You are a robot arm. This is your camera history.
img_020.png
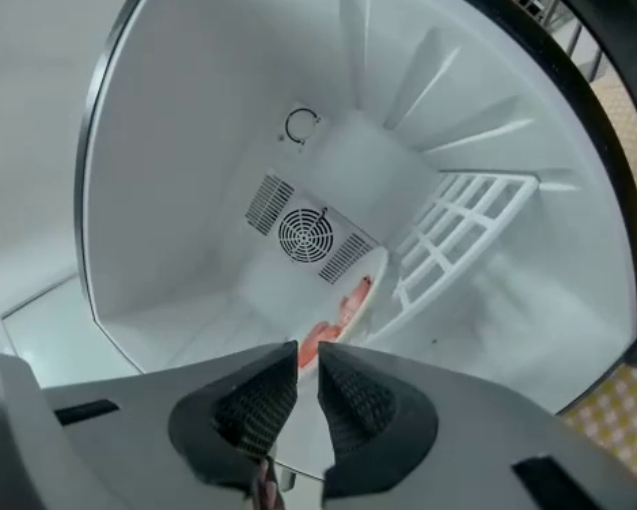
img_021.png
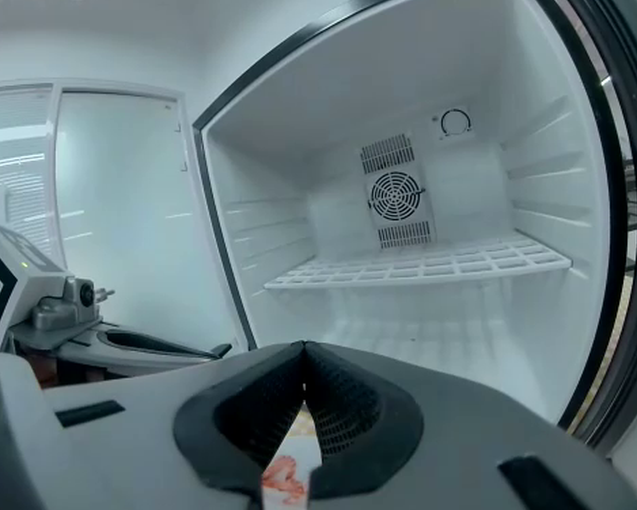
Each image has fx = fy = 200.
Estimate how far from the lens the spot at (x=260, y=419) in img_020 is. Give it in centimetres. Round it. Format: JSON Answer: {"value_cm": 7}
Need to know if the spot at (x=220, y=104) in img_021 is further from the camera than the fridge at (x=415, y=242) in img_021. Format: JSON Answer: {"value": false}
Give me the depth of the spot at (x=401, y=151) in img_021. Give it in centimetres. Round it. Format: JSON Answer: {"value_cm": 30}
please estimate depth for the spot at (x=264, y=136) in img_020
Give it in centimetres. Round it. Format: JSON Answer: {"value_cm": 25}
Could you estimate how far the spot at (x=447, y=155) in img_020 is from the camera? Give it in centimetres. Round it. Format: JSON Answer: {"value_cm": 15}
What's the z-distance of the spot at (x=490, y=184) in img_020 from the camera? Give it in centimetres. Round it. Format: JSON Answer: {"value_cm": 11}
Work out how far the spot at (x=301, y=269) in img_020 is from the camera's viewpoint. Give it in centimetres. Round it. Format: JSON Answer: {"value_cm": 32}
